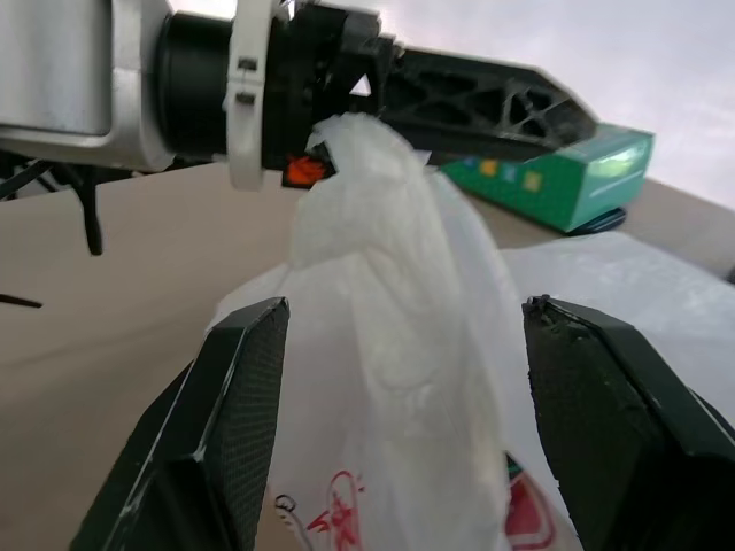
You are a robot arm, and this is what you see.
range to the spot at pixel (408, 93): 14 cm.
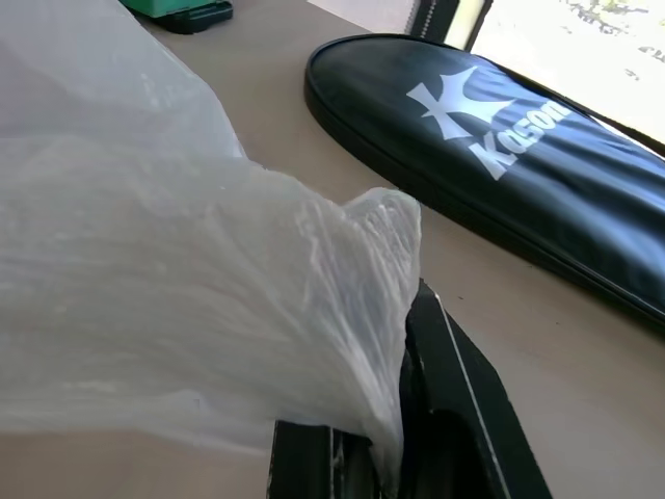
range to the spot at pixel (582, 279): 24 cm.
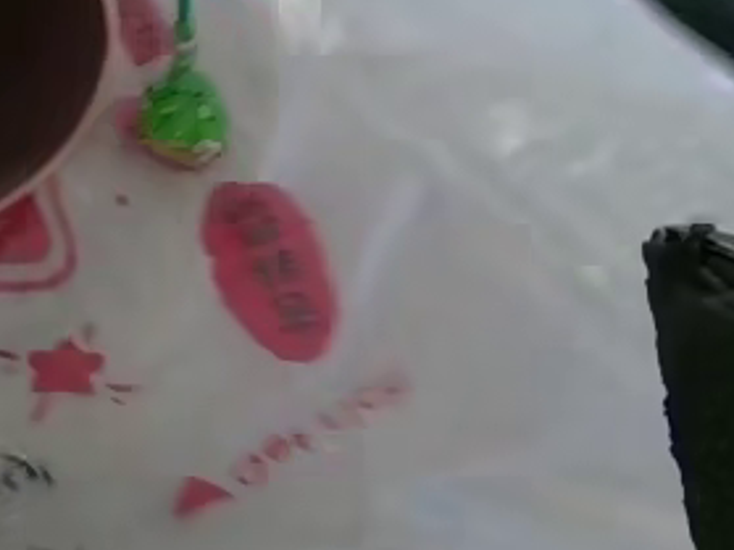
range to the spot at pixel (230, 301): 22 cm.
